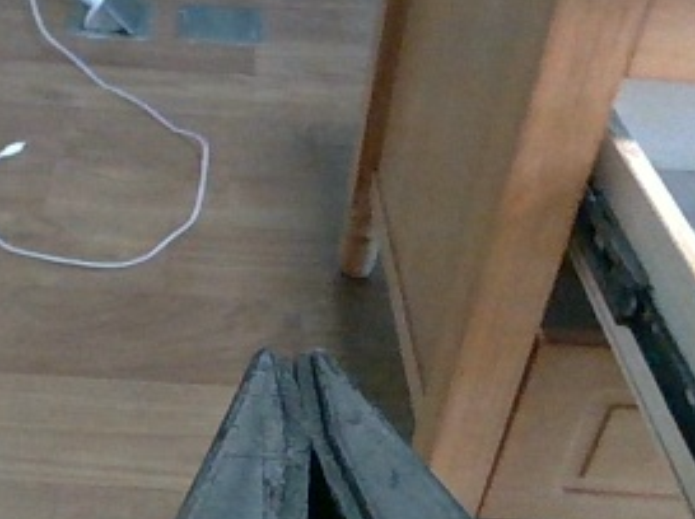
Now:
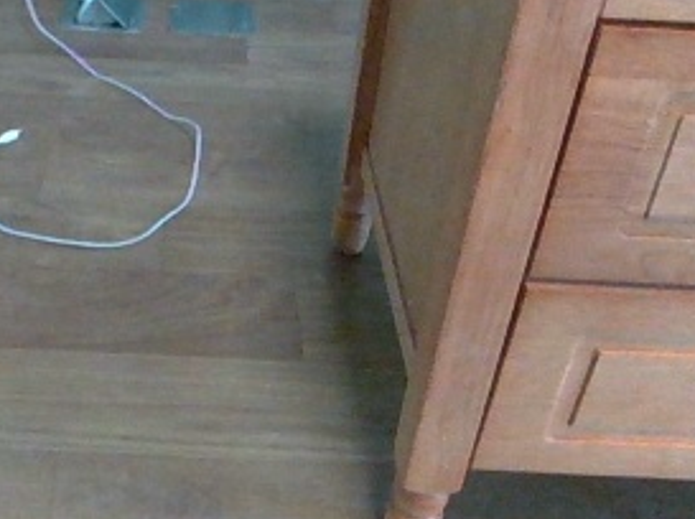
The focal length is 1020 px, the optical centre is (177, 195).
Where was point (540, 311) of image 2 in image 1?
[554, 367]
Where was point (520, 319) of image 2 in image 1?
[533, 374]
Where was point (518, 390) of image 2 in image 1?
[529, 443]
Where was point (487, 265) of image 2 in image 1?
[501, 322]
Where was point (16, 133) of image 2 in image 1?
[20, 145]
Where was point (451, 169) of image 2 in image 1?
[465, 218]
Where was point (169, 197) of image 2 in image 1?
[174, 214]
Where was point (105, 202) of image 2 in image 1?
[110, 219]
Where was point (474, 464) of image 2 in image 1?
[483, 512]
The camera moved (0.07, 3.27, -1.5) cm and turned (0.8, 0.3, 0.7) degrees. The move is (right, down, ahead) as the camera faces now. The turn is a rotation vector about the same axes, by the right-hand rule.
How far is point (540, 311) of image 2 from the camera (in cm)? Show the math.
Same point in image 1: (554, 367)
Lens distortion: small
Without the rotation = (554, 367) rotated by (-0.8, -0.3, -0.7) degrees = (551, 377)
Shift in y = 377 - 311 = 66 px
Pixels from centre = 377 - 195 = 182 px
Depth = (focal length × move down - pixels from centre × move ahead) / shift = (1020 × 3.27 - 182 × (-1.5)) / 66 = (3335.4 - (-273)) / 66 = 3608.4 / 66 = 54.7 cm
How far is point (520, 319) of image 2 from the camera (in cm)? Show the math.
Same point in image 1: (533, 374)
Lens distortion: small
Without the rotation = (533, 374) rotated by (-0.8, -0.3, -0.7) degrees = (530, 384)
Shift in y = 384 - 319 = 65 px
Pixels from centre = 384 - 195 = 189 px
Depth = (focal length × move down - pixels from centre × move ahead) / shift = (1020 × 3.27 - 189 × (-1.5)) / 65 = (3335.4 - (-283.5)) / 65 = 3618.9 / 65 = 55.7 cm
